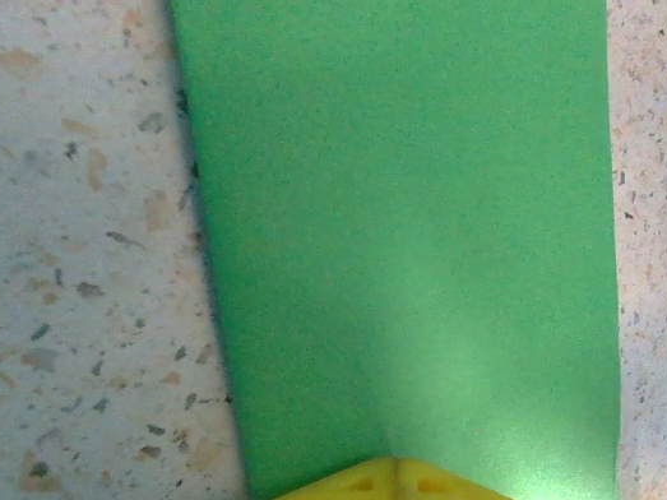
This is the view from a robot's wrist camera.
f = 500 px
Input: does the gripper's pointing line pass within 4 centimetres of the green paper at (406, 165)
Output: nope
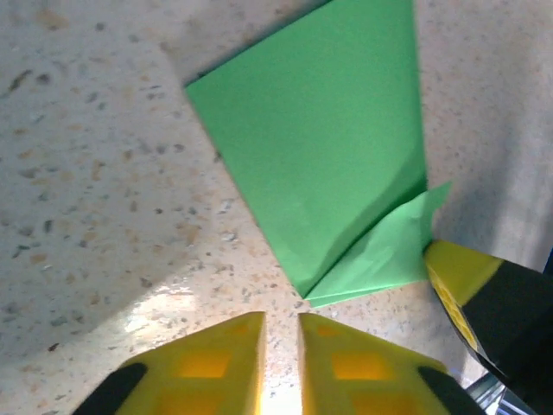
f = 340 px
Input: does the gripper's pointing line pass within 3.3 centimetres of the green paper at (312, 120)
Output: nope
